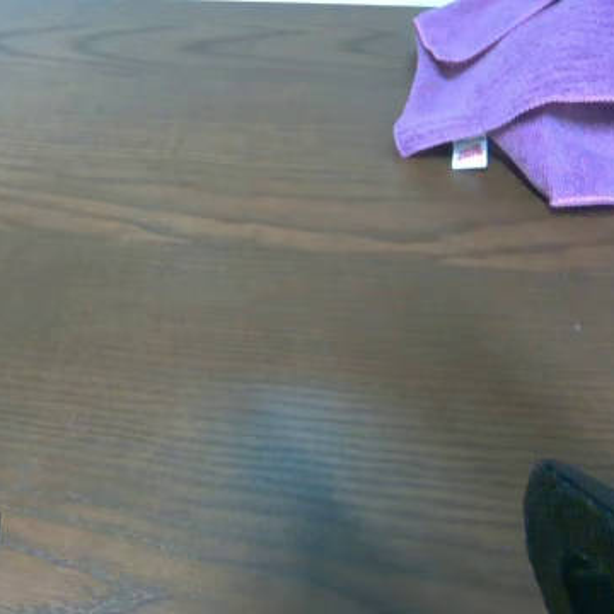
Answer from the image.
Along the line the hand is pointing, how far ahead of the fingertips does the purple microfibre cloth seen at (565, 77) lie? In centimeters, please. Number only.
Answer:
26.4
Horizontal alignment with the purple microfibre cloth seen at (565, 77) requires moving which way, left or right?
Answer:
right
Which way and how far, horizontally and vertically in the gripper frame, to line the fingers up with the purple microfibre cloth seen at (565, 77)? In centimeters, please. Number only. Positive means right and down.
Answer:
(17.5, -5.9)
